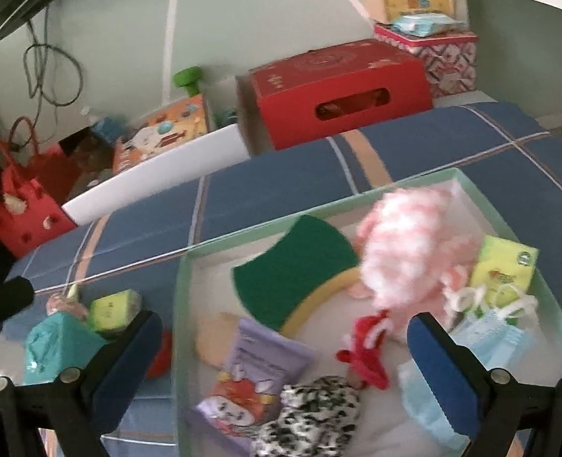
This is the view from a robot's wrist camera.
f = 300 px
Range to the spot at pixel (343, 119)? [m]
Approx. 0.504 m.

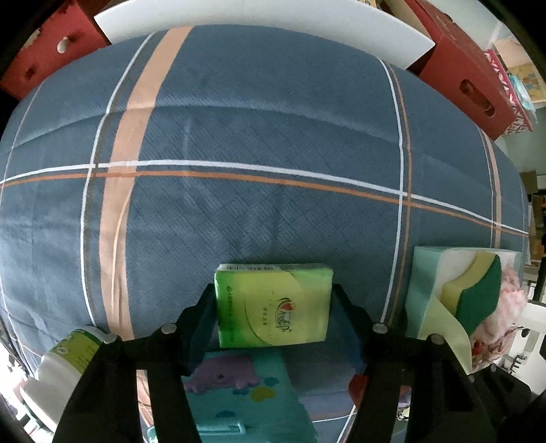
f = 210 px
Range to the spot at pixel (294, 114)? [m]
Approx. 0.122 m.

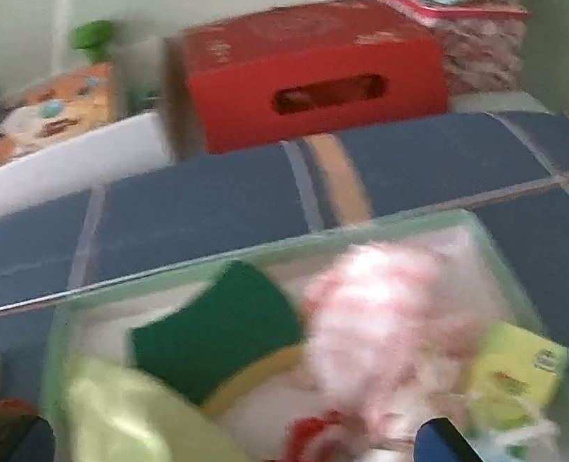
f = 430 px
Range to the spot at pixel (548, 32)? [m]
Approx. 0.786 m.

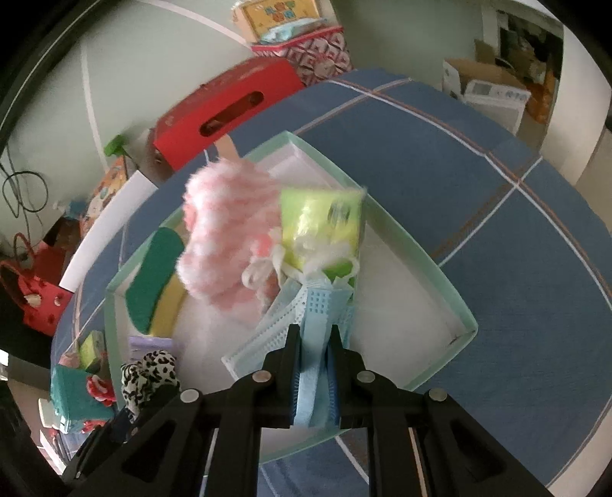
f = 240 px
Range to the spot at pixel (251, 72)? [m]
Approx. 0.354 m.

